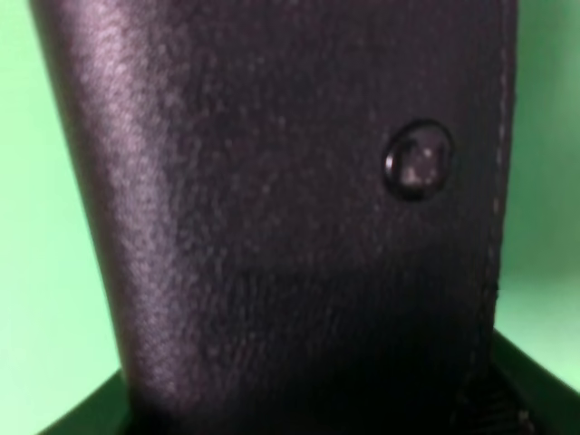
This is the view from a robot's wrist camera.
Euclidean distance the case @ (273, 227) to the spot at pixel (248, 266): 6mm.
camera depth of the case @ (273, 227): 71mm.
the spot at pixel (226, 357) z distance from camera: 74mm.
